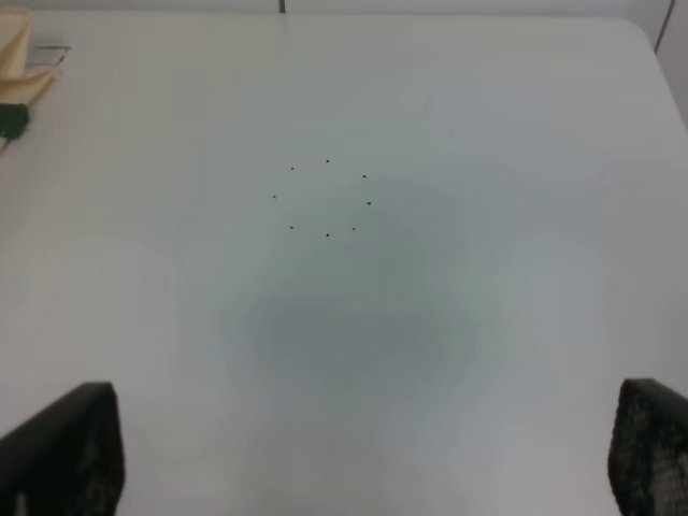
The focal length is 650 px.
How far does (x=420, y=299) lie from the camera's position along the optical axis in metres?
0.47

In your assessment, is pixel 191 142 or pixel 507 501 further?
pixel 191 142

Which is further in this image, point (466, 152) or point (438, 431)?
point (466, 152)

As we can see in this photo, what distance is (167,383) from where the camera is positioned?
0.42 m

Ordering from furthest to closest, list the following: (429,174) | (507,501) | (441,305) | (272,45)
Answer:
1. (272,45)
2. (429,174)
3. (441,305)
4. (507,501)

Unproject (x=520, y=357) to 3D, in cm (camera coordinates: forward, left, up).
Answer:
(43.7, -11.6, -6.5)

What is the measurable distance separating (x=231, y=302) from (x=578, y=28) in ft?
1.63

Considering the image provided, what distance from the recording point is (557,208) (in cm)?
53.0

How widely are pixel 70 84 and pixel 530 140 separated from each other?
1.405 feet

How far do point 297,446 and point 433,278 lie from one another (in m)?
0.16

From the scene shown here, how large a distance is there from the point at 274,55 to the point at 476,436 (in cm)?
43.5

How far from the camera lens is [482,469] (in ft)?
1.27

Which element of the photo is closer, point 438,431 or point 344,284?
point 438,431

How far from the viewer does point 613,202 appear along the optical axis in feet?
1.76

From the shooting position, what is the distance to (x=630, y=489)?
0.367 feet

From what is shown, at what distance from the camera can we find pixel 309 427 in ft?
1.32

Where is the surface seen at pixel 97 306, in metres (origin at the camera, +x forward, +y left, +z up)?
(0.456, 0.172, -0.033)

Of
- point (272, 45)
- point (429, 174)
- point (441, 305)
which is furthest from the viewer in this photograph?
point (272, 45)

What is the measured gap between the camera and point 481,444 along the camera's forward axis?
39.7 centimetres

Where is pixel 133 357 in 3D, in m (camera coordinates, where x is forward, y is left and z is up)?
(0.430, 0.139, -0.064)

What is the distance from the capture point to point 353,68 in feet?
2.13

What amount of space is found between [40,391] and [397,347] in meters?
0.23

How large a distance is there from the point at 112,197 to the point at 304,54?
0.26m
